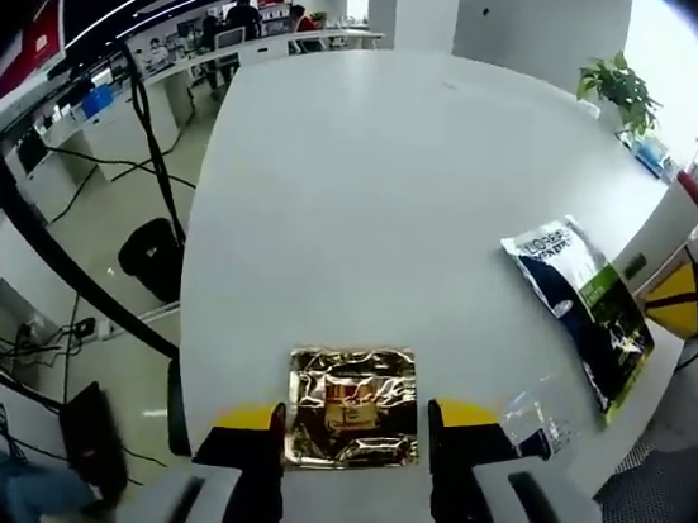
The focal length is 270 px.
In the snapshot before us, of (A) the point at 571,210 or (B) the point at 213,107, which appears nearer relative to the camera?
(A) the point at 571,210

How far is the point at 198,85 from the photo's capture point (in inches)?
114.55

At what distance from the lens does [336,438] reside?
0.104 meters

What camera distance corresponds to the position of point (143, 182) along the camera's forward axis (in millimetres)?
1640

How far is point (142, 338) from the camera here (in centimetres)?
41.0

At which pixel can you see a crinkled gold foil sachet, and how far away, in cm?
(352,407), 11.4 cm

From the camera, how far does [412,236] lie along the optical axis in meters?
0.179

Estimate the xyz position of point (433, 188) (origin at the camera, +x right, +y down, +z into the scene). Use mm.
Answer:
(71, -63, 213)

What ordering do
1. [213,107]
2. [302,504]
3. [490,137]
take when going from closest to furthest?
1. [302,504]
2. [490,137]
3. [213,107]

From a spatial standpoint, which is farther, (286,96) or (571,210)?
(286,96)

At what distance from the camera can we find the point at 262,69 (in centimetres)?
59.5

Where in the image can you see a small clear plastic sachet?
(526, 421)

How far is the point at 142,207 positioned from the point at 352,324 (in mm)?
1999

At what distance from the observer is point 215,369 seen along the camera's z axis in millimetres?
126

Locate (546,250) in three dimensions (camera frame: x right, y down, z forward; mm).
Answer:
(154, -12, 168)

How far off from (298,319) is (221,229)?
0.102 metres

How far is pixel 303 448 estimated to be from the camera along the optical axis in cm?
10.1

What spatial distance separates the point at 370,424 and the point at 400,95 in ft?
1.457

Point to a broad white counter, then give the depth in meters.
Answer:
(352, 189), 0.211 meters

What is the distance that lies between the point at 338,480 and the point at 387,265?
125mm
